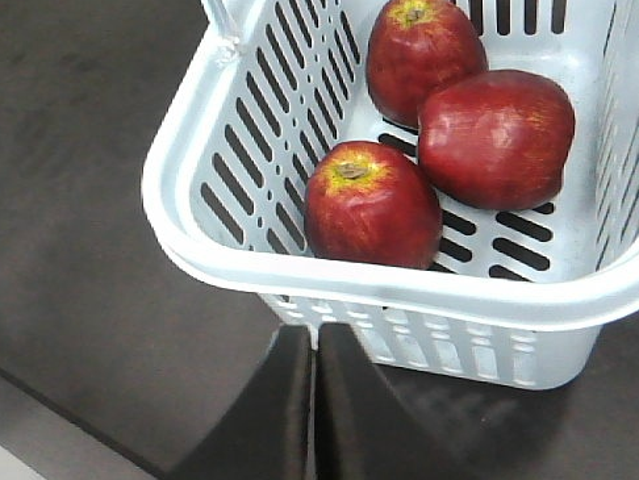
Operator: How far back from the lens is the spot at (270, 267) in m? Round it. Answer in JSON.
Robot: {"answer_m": 0.23}
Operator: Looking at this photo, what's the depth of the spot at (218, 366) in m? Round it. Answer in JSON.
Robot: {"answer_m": 0.38}
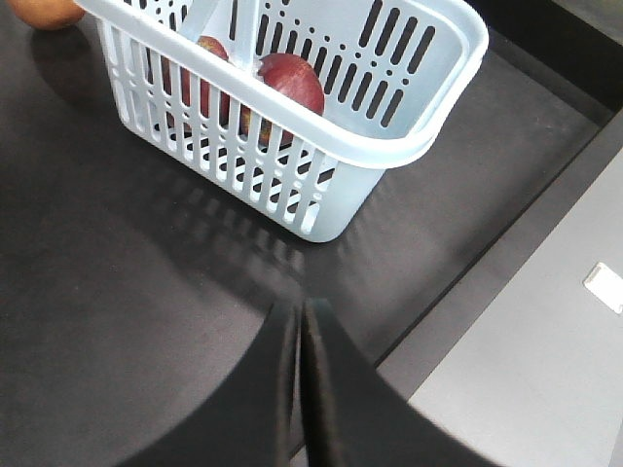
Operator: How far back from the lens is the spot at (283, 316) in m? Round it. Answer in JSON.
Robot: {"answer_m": 0.10}
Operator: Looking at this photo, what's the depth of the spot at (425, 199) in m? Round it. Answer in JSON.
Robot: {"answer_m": 0.45}
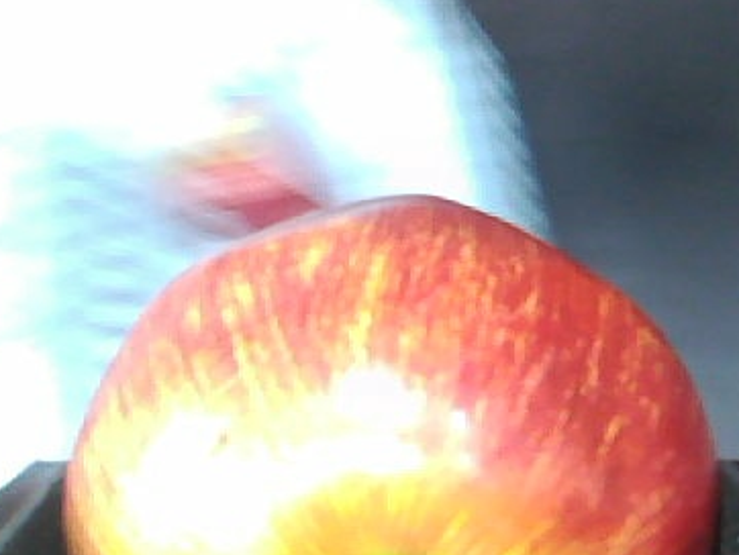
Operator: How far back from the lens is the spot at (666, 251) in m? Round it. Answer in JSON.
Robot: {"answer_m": 0.42}
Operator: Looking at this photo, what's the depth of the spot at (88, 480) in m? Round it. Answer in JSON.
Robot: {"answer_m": 0.11}
